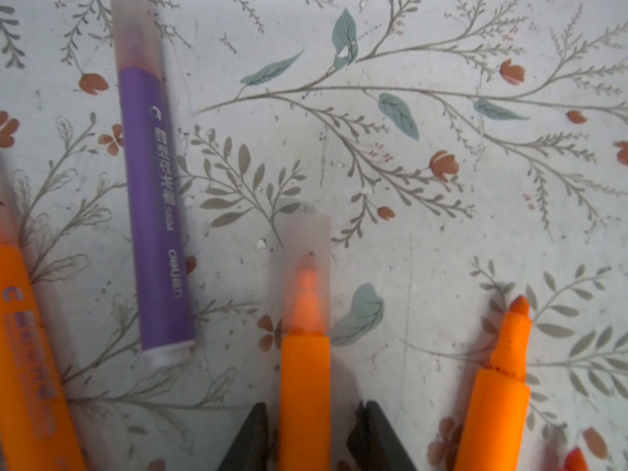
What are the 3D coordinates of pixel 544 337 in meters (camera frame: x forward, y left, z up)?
(0.106, -0.081, -0.034)

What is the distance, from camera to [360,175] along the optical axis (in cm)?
11.8

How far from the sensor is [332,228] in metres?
0.11

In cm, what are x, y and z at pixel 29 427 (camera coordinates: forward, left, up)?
(8.3, 8.0, -5.1)

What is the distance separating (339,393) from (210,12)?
0.15m

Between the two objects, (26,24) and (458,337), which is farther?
(26,24)

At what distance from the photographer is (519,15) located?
5.44 inches

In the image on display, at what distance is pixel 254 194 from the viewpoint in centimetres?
11.4

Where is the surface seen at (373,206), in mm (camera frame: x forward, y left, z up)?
(115, -23, 10)

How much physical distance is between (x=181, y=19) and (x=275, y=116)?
5.9 cm

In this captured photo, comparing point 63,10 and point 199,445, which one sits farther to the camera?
point 63,10

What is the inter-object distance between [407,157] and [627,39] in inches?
4.59

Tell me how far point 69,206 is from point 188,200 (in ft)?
0.14

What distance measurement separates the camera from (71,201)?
4.39 inches

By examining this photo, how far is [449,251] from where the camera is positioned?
112 millimetres

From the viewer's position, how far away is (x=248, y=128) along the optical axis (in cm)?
12.1

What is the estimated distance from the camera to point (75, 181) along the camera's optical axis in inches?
4.46

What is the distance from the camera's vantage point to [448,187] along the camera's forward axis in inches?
4.63

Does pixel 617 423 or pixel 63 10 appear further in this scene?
pixel 63 10

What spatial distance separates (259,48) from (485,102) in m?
0.10
